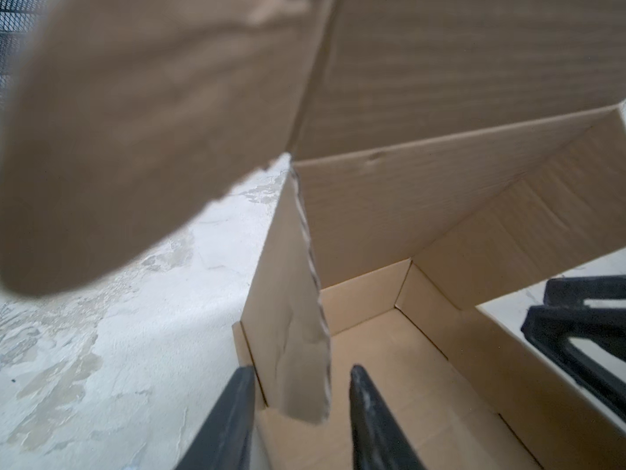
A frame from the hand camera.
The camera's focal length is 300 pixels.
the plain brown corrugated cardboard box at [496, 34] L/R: Right
